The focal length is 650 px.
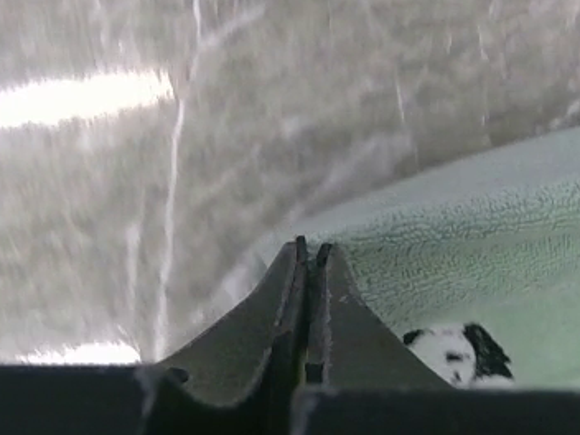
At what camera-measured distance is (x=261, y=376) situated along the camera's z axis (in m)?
0.077

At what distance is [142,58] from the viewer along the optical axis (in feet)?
0.795

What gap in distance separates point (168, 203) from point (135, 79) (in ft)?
0.157

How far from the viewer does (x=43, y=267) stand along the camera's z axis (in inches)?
9.75

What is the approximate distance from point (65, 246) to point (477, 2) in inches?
7.40

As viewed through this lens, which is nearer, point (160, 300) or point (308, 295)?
point (308, 295)

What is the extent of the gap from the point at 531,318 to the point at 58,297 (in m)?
0.189

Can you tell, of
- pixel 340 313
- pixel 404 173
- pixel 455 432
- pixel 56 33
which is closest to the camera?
pixel 455 432

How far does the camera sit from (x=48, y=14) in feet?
0.775

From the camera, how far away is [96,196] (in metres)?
0.247

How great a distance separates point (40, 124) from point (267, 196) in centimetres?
8.7

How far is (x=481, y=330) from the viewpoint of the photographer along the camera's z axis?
0.265 meters

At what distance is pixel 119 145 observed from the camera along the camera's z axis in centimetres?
24.5

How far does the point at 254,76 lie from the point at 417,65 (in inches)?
2.60

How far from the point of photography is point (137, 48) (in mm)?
242

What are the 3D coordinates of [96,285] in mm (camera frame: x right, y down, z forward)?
(-72, 25, 251)

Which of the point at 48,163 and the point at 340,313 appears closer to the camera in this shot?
the point at 340,313

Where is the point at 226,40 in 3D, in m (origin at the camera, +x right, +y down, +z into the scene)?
(-0.024, -0.068, 0.245)

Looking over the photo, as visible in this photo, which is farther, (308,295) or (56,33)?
(56,33)

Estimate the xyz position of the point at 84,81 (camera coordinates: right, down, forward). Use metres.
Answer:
(-0.075, -0.050, 0.241)

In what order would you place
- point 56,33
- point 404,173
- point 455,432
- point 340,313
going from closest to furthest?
1. point 455,432
2. point 340,313
3. point 56,33
4. point 404,173

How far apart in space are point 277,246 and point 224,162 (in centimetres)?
3.9

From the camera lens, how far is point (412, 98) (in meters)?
0.257
